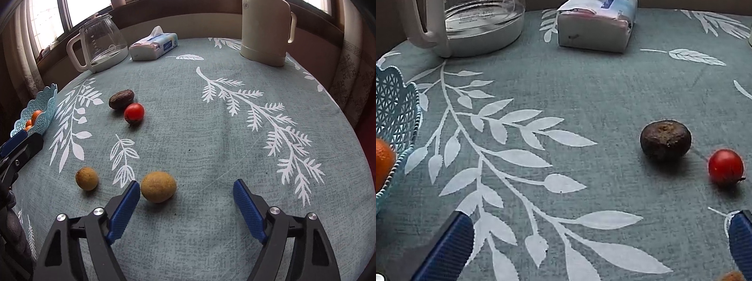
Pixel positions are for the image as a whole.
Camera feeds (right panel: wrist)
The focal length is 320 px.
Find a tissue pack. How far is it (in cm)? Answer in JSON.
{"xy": [597, 17], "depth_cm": 38.7}
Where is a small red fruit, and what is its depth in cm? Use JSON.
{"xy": [725, 167], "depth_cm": 21.5}
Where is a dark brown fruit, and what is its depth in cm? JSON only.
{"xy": [664, 140], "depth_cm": 23.3}
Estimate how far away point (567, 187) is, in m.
0.220
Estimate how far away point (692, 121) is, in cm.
28.6
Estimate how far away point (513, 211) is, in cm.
20.1
